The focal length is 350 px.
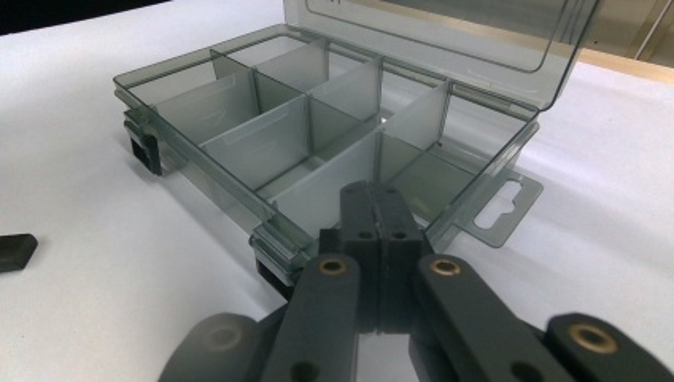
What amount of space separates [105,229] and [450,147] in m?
0.19

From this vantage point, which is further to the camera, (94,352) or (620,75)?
(620,75)

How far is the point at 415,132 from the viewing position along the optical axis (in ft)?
0.61

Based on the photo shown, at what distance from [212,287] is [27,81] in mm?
289

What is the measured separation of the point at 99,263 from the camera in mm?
154

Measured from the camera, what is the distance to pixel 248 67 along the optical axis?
20.5cm

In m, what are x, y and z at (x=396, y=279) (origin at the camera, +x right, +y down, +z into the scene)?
(0.013, 0.019, 0.076)

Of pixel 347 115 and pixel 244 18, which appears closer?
pixel 347 115

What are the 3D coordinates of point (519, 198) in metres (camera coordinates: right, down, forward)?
(0.083, 0.004, 0.157)

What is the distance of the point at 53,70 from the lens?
1.008 ft

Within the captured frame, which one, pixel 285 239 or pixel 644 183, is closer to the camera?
pixel 285 239

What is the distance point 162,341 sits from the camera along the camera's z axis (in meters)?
0.13

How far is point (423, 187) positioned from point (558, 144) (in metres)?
0.12

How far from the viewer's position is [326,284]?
6.2 cm

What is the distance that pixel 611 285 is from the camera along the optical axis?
0.467 ft

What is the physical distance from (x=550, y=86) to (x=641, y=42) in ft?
4.41

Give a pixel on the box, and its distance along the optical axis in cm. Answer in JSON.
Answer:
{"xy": [240, 182], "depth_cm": 12.6}

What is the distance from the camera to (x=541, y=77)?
0.16 meters
